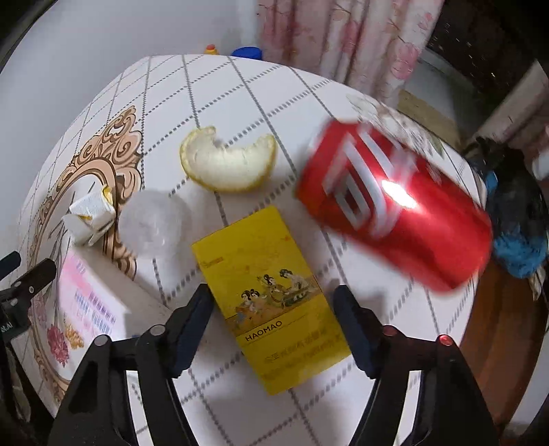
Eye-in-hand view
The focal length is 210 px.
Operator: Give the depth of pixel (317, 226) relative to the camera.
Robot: about 12.0 centimetres
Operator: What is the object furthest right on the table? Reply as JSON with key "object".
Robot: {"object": "red cylinder, like a can"}
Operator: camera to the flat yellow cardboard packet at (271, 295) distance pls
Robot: about 9.8 centimetres
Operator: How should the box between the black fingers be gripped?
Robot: Gently, by its long sides
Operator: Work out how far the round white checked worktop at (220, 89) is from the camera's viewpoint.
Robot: about 15.8 centimetres
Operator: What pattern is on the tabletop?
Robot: It has a grid of dark lines on white, with brown scrollwork near the left edge.
